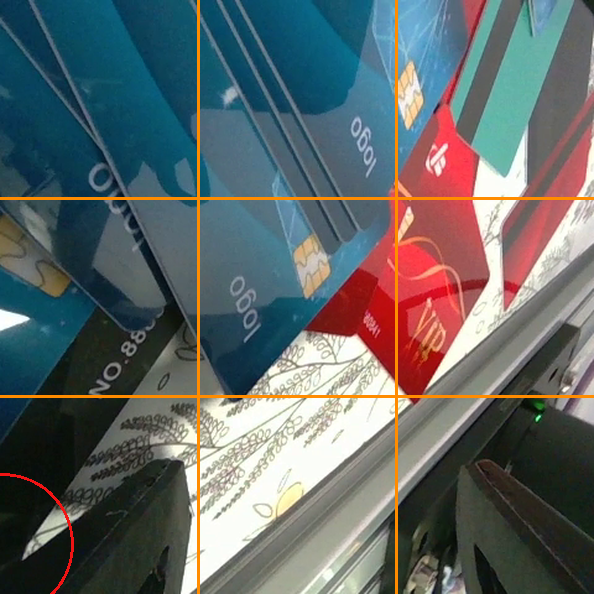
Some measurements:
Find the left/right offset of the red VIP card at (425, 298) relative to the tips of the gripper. 1.1 inches to the right
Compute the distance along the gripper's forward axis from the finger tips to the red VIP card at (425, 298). ~2.7 inches
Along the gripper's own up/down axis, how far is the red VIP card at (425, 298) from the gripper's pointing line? 0.2 inches up
